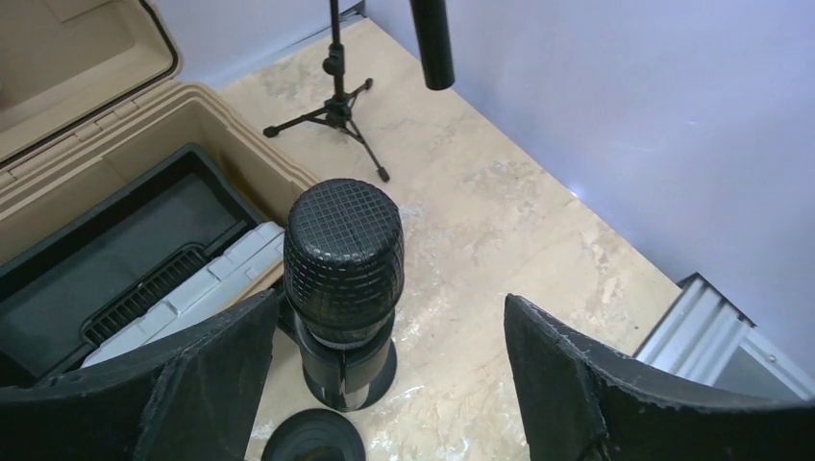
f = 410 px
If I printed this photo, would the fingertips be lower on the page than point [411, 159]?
yes
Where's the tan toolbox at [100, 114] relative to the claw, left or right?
left
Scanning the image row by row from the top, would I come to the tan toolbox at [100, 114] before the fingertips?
yes
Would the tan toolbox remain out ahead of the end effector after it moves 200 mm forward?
yes
